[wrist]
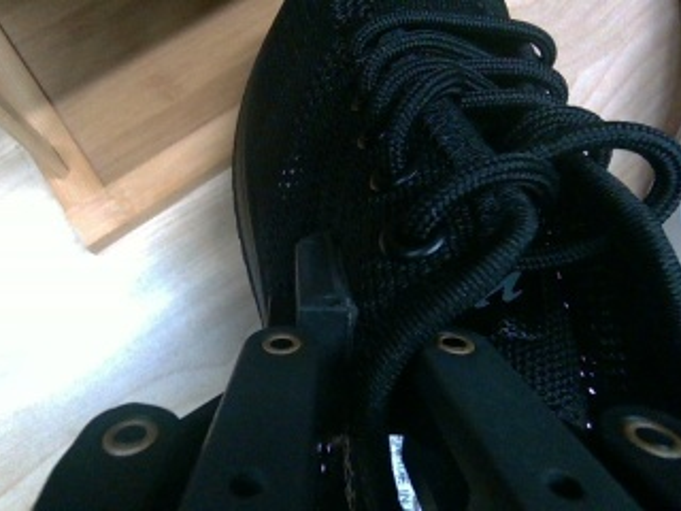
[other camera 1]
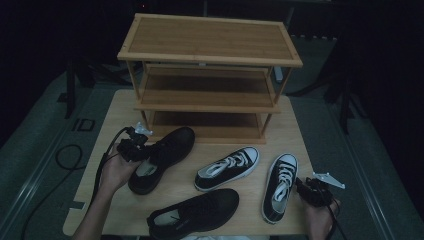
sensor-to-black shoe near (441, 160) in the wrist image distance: 4 inches.
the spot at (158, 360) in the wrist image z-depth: 7 inches.
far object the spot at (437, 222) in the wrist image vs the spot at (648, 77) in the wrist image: The spot at (648, 77) in the wrist image.
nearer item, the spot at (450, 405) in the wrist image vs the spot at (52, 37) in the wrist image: The spot at (450, 405) in the wrist image.
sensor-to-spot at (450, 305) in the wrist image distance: 3 inches.
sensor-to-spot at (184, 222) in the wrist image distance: 8 inches.
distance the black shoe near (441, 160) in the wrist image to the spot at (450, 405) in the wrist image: 2 inches.
